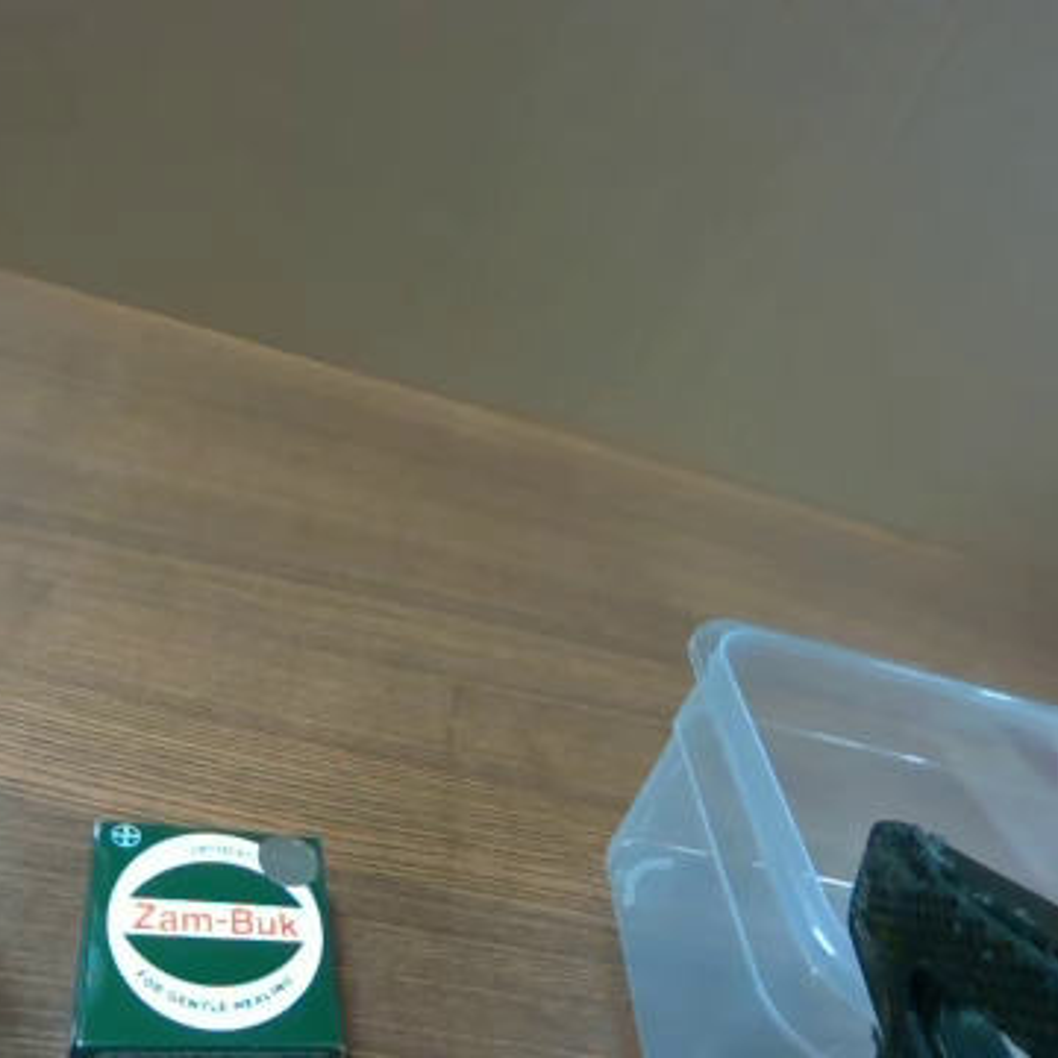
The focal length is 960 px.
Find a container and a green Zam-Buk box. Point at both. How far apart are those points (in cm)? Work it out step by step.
Container: pixel (827, 745), depth ≈ 31.8 cm
Green Zam-Buk box: pixel (207, 950), depth ≈ 23.6 cm
Gap in the image plane ≈ 19.4 cm
Depth gap = 31.8 − 23.6 = 8.2 cm
Distance = √(gap in the image plane² + depth gap²) = √(19.4² + 8.2²) = 21.1 cm
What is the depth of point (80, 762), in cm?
30.3
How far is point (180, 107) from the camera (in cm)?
53.0
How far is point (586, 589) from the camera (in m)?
0.49
